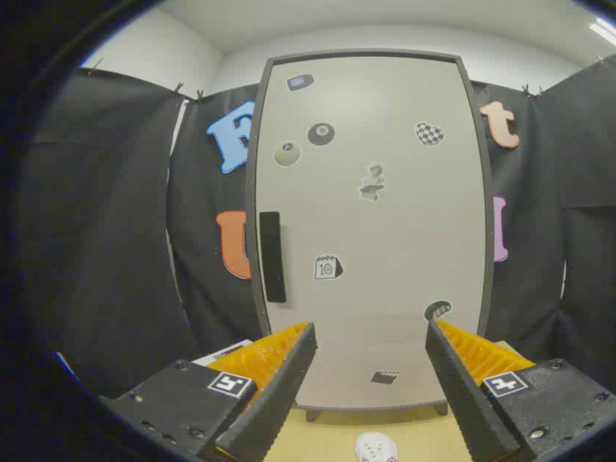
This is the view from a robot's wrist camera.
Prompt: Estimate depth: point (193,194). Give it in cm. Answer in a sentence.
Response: The camera sees point (193,194) at a depth of 98.7 centimeters.

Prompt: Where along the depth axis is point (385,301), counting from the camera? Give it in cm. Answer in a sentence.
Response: The distance between the lens and point (385,301) is 34.1 centimeters.

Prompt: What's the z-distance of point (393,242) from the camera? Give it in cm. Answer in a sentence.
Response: Point (393,242) is at a depth of 33.6 centimeters.

